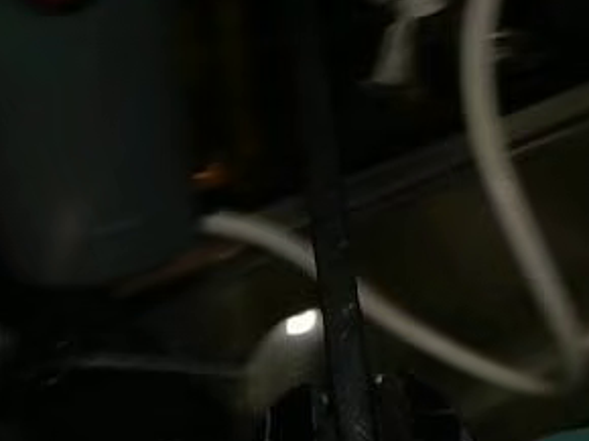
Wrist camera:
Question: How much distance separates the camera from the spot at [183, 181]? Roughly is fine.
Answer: Approx. 413 mm.

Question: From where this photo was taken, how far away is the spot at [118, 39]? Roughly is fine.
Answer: Approx. 357 mm.

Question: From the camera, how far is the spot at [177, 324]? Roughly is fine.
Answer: Approx. 436 mm.

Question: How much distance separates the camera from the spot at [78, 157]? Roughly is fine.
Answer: Approx. 372 mm.

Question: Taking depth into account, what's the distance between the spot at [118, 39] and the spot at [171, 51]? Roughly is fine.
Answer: Approx. 33 mm.

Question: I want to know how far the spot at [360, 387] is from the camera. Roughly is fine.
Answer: Approx. 92 mm.

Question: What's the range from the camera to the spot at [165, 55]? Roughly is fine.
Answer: Approx. 381 mm.

